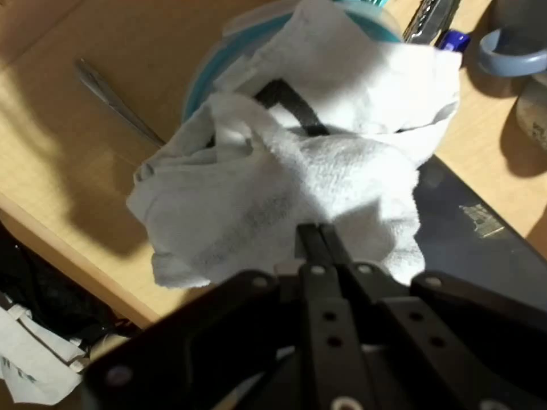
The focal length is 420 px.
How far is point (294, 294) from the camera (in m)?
0.124
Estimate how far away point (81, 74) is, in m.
0.326
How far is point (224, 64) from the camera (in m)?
0.257
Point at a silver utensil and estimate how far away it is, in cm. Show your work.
Location: (117, 102)
Endpoints: (74, 61), (151, 141)
Size in the image = sqrt((151 - 74)^2 + (141 - 61)^2) = 111 px
Actual size: about 8.6 cm
Depth = focal length * actual size / size in the image = 420 * 8.6 / 111 = 32.5 cm
